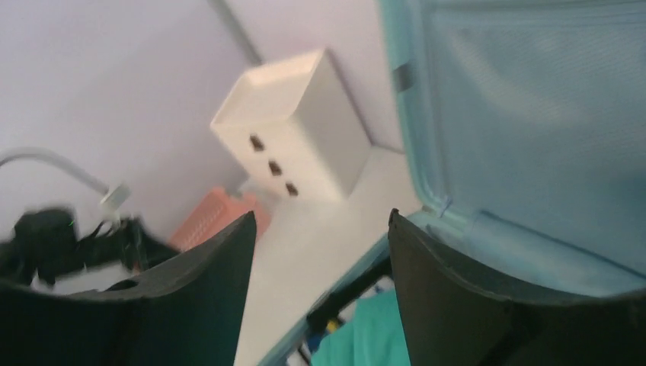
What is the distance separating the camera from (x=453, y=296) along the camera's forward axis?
7.4 cm

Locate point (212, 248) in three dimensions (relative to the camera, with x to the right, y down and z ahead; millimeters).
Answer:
(-34, 20, 99)

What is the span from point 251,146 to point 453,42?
0.507 metres

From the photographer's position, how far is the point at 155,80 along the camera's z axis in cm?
84.3

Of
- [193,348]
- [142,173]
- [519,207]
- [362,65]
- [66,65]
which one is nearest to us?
[193,348]

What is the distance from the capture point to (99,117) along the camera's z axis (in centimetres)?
79.8

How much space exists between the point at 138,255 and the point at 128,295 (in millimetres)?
579

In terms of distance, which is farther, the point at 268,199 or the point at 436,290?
the point at 268,199

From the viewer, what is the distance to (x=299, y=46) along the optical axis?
789 mm

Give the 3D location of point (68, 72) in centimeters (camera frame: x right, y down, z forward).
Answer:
(-58.2, -25.1, 73.5)

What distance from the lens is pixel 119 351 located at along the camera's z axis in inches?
2.11

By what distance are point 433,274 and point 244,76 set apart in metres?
0.820

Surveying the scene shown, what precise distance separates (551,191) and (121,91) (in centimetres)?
90.8

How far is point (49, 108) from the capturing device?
29.00 inches

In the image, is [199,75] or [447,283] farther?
[199,75]

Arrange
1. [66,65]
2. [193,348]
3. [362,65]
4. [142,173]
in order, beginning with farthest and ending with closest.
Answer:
[142,173], [66,65], [362,65], [193,348]

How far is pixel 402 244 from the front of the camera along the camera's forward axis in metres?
0.119

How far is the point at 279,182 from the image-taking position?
2.648 feet

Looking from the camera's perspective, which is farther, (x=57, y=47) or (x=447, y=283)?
(x=57, y=47)

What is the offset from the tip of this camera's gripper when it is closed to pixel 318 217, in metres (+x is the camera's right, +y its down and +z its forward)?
(-0.016, 0.061, 0.592)

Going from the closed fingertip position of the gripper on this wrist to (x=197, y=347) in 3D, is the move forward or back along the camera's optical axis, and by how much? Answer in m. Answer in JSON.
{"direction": "back", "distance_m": 0.072}

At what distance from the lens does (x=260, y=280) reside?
2.252 feet

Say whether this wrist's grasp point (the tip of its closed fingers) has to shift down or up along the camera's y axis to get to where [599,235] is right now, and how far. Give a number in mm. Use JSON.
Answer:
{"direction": "down", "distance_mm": 34}

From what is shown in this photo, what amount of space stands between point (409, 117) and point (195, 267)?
1.262 feet

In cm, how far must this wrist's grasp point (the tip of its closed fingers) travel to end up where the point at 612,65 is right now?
25.2

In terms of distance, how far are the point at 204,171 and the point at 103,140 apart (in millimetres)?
274

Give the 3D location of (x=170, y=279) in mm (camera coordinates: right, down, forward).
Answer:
(-36, 22, 76)
